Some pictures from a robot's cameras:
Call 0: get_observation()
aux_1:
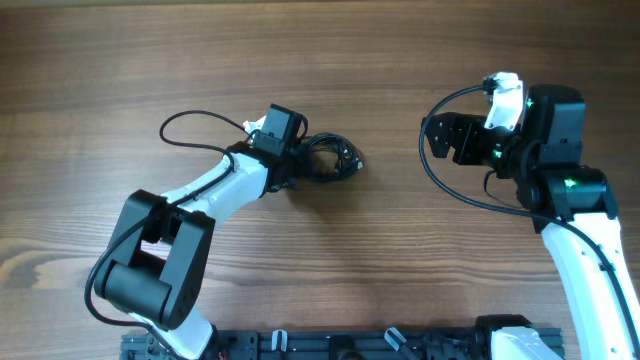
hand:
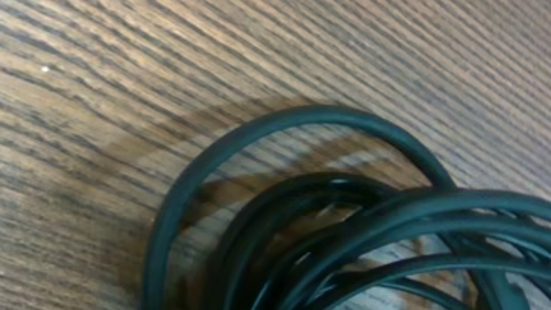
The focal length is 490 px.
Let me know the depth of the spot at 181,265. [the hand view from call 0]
0.099 m

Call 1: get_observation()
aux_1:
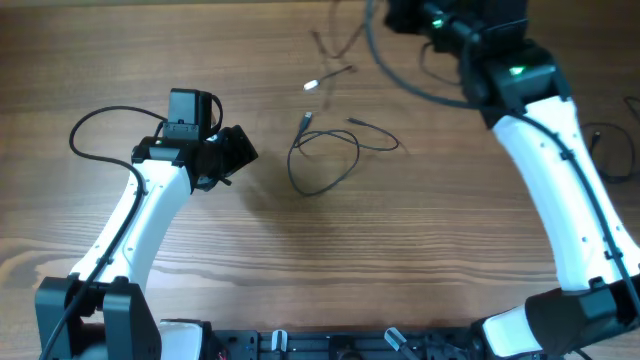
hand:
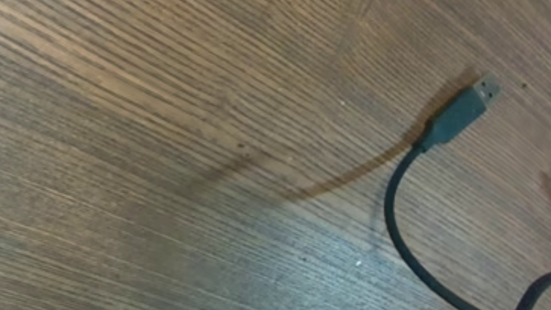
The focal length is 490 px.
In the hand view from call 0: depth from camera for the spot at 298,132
0.110 m

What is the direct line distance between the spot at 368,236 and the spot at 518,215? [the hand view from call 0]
0.039 m

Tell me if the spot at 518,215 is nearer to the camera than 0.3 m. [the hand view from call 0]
yes

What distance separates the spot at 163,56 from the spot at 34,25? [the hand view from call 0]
0.024 m

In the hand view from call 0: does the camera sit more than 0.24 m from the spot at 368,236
no

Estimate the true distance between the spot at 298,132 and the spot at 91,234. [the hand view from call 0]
0.049 m

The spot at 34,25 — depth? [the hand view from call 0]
0.082 m

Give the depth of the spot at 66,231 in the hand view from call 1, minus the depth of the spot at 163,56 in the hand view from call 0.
0.072 m

